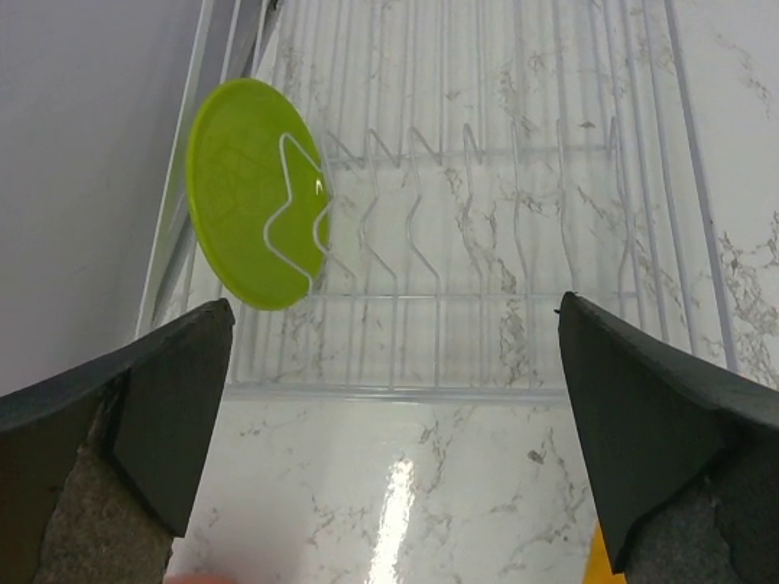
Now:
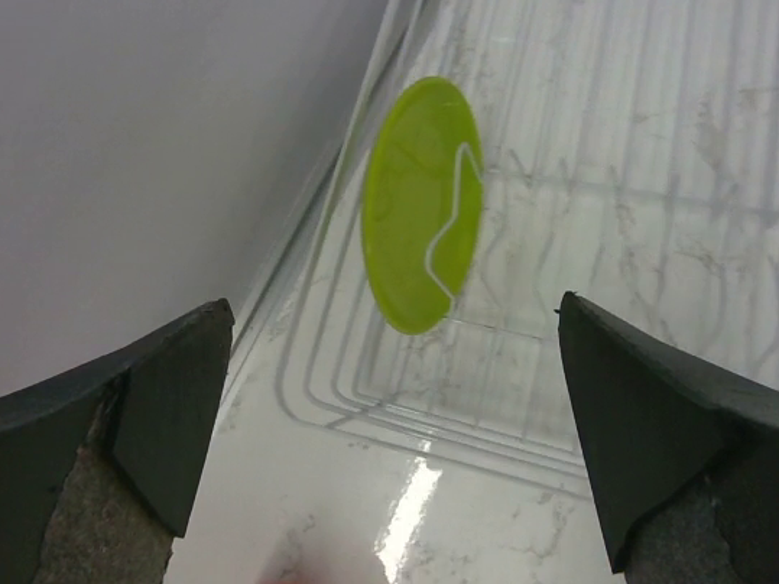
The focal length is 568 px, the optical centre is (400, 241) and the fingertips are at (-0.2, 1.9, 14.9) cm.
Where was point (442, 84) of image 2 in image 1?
[254, 83]
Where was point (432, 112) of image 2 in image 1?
[252, 110]
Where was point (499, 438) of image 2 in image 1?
[375, 393]
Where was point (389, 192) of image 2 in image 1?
[231, 190]
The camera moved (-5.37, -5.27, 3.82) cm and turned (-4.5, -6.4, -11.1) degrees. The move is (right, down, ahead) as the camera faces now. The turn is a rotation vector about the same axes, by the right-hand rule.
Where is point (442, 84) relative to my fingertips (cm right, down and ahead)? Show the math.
In image 1: (254, 83)
Lens distortion: small
Corrected for the turn = (254, 83) rotated by (4.5, 6.4, 11.1) degrees = (354, 18)
Disparity in x = 354 - 442 = -88 px
Pixels from centre = 354 - 400 = -46 px
Depth = (focal length * move right - pixels from centre * move ahead) / disparity = (568 * (-5.37) - (-46) * 3.82) / (-88) = (-3050.16 - (-175.72)) / (-88) = -2874.44 / (-88) = 32.7 cm
Right of the camera = (x - centre x) * depth / focal length = (442 - 400) * 32.7 / 568 = 2.4 cm
Down from the camera = (y - centre y) * depth / focal length = (84 - 241) * 32.7 / 568 = -9.0 cm
From the fingertips = (right, down, depth) - fingertips = (2.4, -9.0, 32.7) - (-0.2, 1.9, 14.9) = (2.6, -10.9, 17.8) cm
Between the fingers? no
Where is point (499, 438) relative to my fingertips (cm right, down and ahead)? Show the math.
In image 1: (375, 393)
Lens distortion: small
Corrected for the turn = (375, 393) rotated by (4.5, 6.4, 11.1) degrees = (414, 345)
Disparity in y = 345 - 438 = -93 px
Pixels from centre = 345 - 241 = 104 px
Depth = (focal length * move down - pixels from centre * move ahead) / disparity = (568 * (-5.27) - 104 * 3.82) / (-93) = (-2993.36 - 397.28) / (-93) = -3390.64 / (-93) = 36.5 cm
Right of the camera = (x - centre x) * depth / focal length = (499 - 400) * 36.5 / 568 = 6.4 cm
Down from the camera = (y - centre y) * depth / focal length = (438 - 241) * 36.5 / 568 = 12.7 cm
From the fingertips = (right, down, depth) - fingertips = (6.4, 12.7, 36.5) - (-0.2, 1.9, 14.9) = (6.6, 10.8, 21.6) cm
Between the fingers? no
